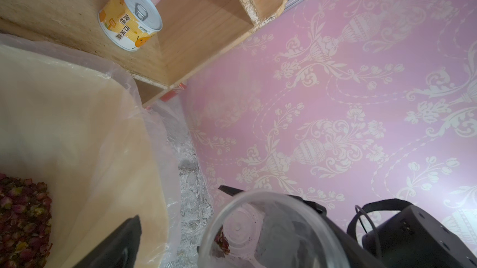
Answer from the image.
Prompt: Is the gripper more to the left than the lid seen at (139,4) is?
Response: No.

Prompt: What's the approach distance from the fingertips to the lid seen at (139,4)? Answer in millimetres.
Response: Approximately 281 millimetres.

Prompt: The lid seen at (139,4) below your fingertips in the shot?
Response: No.

